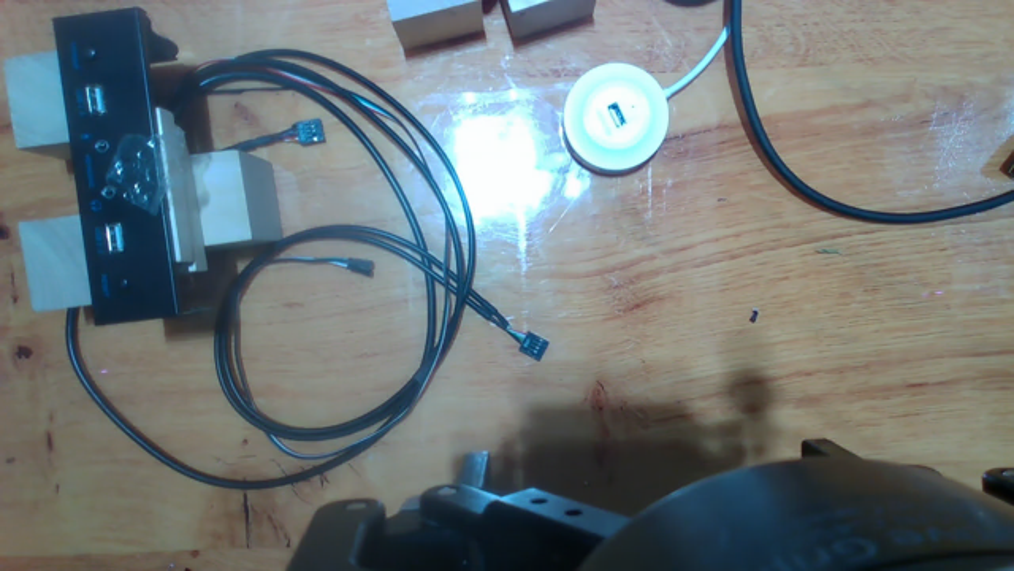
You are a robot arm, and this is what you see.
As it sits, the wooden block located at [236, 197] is 2.0 inches tall.
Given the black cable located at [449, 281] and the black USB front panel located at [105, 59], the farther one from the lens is the black cable.
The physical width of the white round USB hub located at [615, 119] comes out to 2.3 inches.
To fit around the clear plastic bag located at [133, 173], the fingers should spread 0.9 inches.
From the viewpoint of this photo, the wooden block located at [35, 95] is 14.7 inches away.
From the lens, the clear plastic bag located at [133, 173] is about 13.5 inches away.
